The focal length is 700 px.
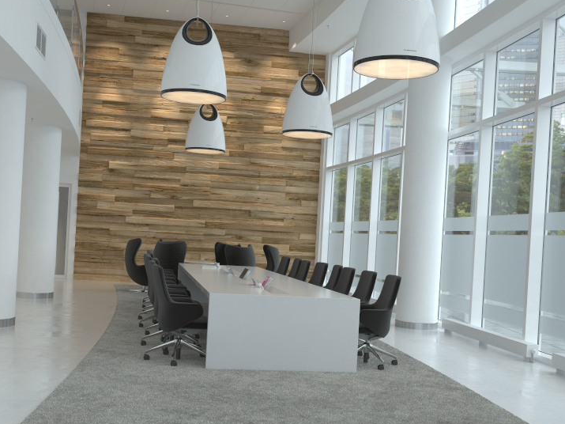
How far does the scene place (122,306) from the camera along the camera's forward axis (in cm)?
1165

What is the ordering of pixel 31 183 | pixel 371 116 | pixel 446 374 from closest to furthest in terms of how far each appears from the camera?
pixel 446 374 → pixel 31 183 → pixel 371 116

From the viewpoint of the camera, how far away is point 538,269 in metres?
8.84

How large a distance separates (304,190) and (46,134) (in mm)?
7691

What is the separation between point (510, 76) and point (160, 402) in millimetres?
7191

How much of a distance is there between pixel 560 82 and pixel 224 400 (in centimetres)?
593

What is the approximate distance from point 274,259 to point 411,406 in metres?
9.54

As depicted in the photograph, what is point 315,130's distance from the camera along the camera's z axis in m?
11.7

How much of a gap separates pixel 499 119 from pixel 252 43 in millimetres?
9620

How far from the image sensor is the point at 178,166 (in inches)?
703

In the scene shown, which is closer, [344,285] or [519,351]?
[519,351]

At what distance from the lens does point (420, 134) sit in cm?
1113

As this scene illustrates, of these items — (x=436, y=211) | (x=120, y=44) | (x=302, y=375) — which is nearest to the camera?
(x=302, y=375)

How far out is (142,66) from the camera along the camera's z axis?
17800 mm

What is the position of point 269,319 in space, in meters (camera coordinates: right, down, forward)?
(-0.13, 1.05, 6.77)

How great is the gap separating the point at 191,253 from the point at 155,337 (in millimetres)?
9465

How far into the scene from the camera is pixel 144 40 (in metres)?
17.8

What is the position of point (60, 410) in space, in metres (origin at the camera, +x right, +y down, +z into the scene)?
(-1.56, 1.39, 4.81)

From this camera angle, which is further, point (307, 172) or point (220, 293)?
point (307, 172)

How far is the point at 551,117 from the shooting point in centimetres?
889

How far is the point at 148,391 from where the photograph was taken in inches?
219

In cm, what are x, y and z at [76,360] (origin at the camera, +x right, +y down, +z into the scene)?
(-202, 145, 674)

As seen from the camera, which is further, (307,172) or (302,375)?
(307,172)
